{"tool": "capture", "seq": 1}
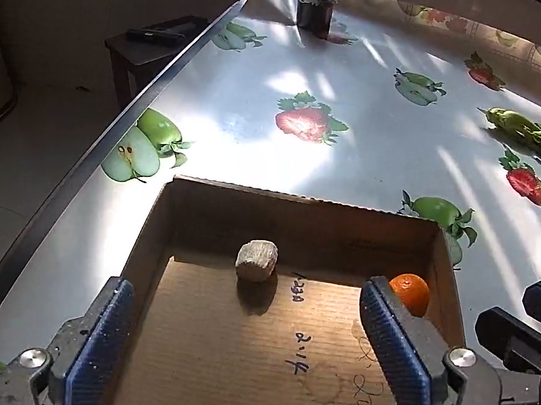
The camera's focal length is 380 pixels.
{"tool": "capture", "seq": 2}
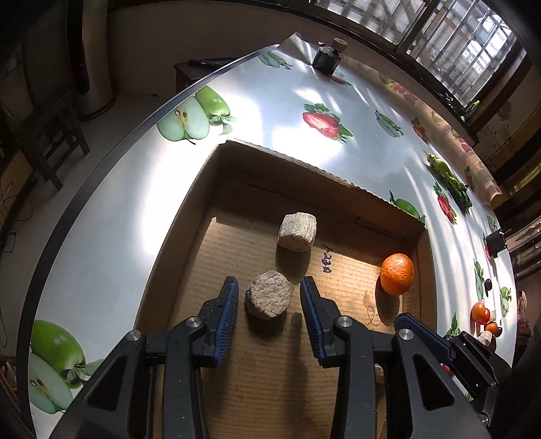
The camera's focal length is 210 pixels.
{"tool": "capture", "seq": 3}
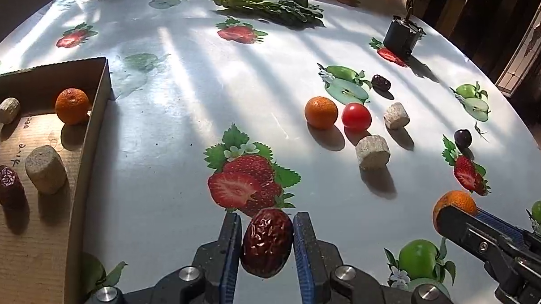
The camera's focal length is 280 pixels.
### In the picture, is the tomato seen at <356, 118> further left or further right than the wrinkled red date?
right

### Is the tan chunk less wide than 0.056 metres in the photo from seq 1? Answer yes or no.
yes

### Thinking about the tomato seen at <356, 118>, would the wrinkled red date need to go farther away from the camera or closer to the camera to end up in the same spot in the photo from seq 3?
farther

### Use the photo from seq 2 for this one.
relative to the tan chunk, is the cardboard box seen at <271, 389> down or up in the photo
down

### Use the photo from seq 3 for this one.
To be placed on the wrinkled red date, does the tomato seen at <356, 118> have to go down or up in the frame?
down

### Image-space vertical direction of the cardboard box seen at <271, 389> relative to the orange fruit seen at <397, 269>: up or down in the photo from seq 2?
down

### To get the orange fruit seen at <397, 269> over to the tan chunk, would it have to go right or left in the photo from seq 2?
left

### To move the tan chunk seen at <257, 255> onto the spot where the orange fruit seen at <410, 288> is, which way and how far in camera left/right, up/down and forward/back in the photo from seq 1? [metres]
0.096 metres right; 0.020 metres down; 0.022 metres back

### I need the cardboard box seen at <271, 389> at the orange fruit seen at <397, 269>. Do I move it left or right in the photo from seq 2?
right

